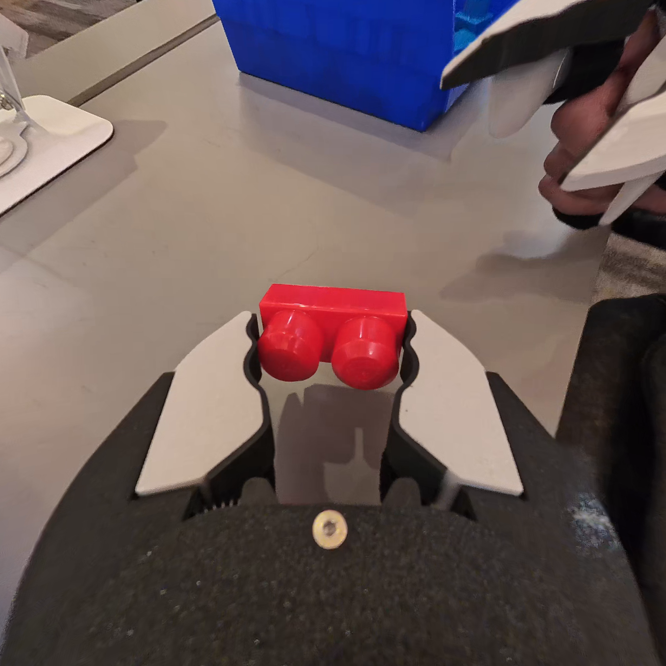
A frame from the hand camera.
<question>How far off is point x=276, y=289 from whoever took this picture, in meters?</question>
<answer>0.129 meters</answer>
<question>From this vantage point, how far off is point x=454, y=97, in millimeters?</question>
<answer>264 millimeters</answer>
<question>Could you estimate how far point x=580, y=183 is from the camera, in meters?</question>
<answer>0.095 meters</answer>
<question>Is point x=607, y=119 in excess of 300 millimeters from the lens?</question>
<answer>no</answer>
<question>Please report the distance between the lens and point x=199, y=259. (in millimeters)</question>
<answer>238 millimeters</answer>
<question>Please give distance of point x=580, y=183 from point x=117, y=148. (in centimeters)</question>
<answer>41.0 centimeters</answer>
